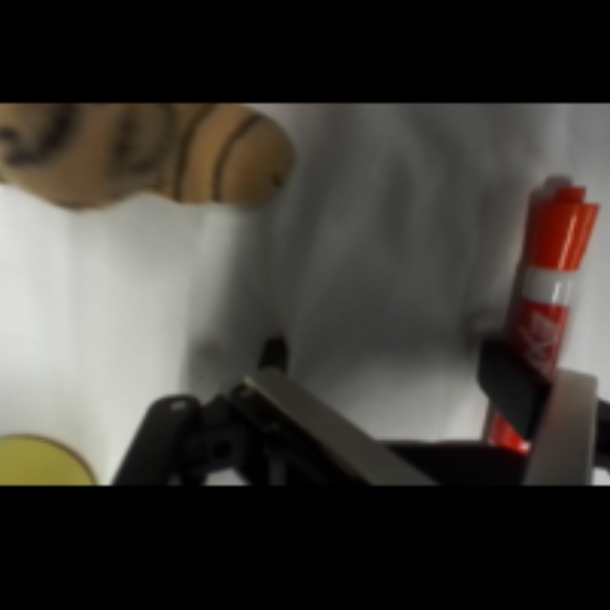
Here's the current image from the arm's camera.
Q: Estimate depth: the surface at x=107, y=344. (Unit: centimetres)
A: That's 14.7 cm.
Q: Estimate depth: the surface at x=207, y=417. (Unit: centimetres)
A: That's 10.4 cm.
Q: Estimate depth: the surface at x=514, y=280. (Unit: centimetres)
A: That's 14.2 cm.
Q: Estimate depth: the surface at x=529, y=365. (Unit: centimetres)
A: That's 12.1 cm.
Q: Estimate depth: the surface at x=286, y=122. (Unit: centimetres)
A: That's 12.3 cm.
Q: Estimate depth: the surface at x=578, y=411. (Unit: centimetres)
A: That's 9.2 cm.
